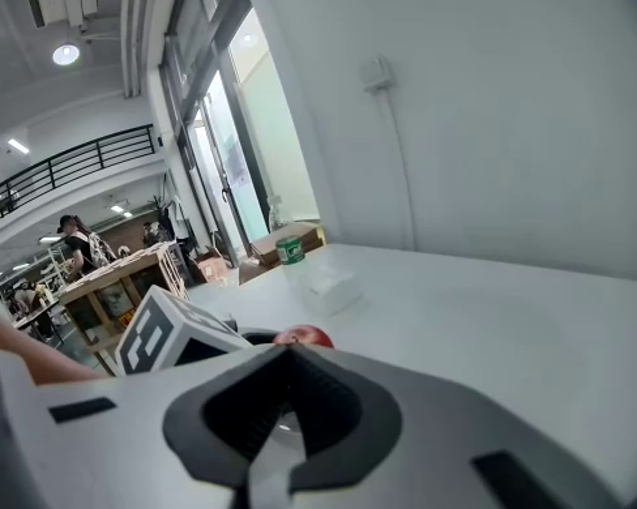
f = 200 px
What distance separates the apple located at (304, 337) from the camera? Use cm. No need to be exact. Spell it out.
twenty-one centimetres
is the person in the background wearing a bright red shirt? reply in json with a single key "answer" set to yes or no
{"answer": "no"}
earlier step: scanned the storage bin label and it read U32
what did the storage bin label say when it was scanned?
it read U32
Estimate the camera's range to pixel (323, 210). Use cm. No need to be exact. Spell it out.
seventy-eight centimetres
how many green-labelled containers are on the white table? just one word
one
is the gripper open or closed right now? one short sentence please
the gripper looks open.
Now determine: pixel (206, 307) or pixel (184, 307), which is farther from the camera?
pixel (206, 307)
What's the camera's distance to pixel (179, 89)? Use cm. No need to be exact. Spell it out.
two hundred four centimetres
